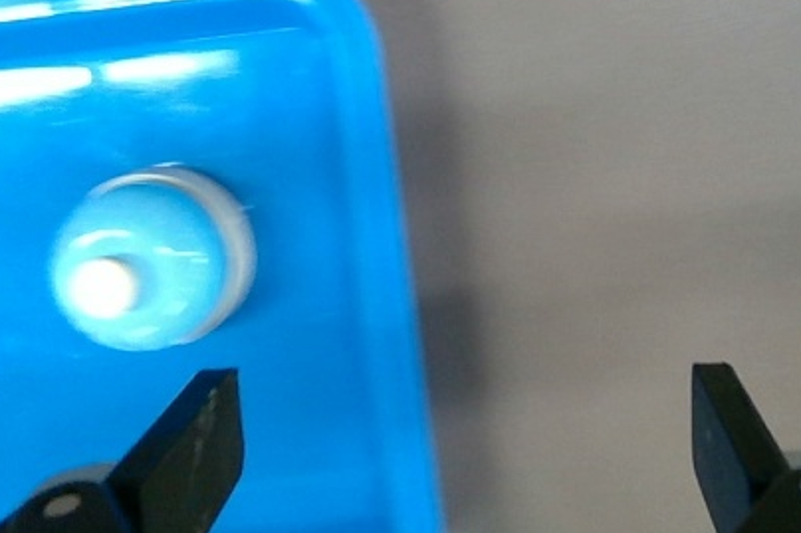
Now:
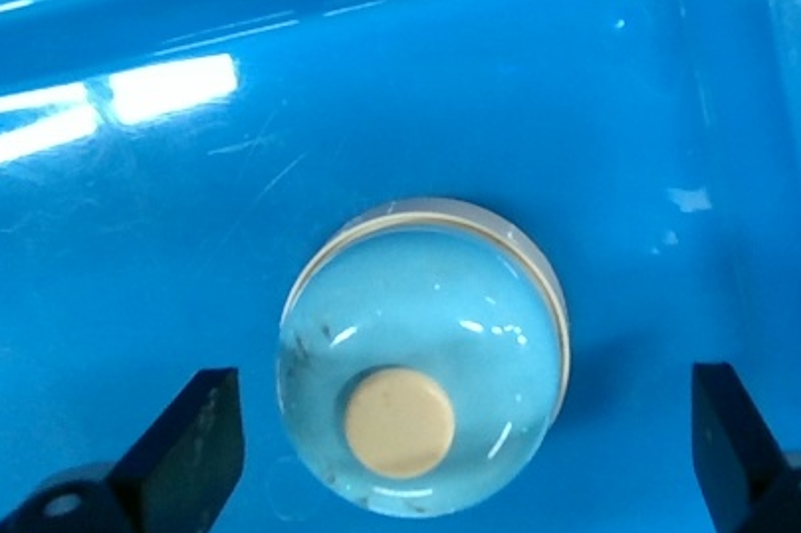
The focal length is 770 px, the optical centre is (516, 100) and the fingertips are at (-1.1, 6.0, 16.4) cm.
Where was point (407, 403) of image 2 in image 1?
[114, 278]
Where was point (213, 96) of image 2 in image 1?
[51, 91]
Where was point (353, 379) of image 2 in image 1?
[89, 262]
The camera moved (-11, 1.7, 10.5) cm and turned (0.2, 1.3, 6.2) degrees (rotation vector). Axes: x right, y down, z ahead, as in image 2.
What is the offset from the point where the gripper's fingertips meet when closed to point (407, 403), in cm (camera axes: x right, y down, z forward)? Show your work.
Match in image 1: (114, 278)
Lens distortion: small
Without the rotation = (114, 278) rotated by (-0.2, -1.3, -6.2) degrees = (113, 327)
Shift in x = 113 - 407 = -294 px
Pixels from centre = 113 - 516 = -403 px
Depth = (focal length · move right - pixels from centre · move ahead) / shift = (770 · (-11) - (-403) · 10.5) / (-294) = (-8470 - (-4231.5)) / (-294) = -4238.5 / (-294) = 14.4 cm
Right of the camera = (x - centre x) · depth / focal length = (407 - 516) · 14.4 / 770 = -2.0 cm
Down from the camera = (y - centre y) · depth / focal length = (403 - 100) · 14.4 / 770 = 5.7 cm
Offset = (right, down, depth) - fingertips = (-2.0, 5.7, 14.4) - (-1.1, 6.0, 16.4) = (-0.9, -0.3, -2.0) cm
Would closing now pinch that exact spot? yes
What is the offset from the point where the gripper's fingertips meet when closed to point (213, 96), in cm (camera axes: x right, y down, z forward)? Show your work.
Match in image 1: (51, 91)
Lens distortion: small
Without the rotation = (51, 91) rotated by (-0.2, -1.3, -6.2) degrees = (29, 146)
Shift in x = 29 - 213 = -184 px
Pixels from centre = 29 - 516 = -487 px
Depth = (focal length · move right - pixels from centre · move ahead) / shift = (770 · (-11) - (-487) · 10.5) / (-184) = (-8470 - (-5113.5)) / (-184) = -3356.5 / (-184) = 18.2 cm
Right of the camera = (x - centre x) · depth / focal length = (213 - 516) · 18.2 / 770 = -7.2 cm
Down from the camera = (y - centre y) · depth / focal length = (96 - 100) · 18.2 / 770 = -0.1 cm
Offset = (right, down, depth) - fingertips = (-7.2, -0.1, 18.2) - (-1.1, 6.0, 16.4) = (-6.1, -6.1, 1.8) cm
Would closing now pinch that exact spot? no
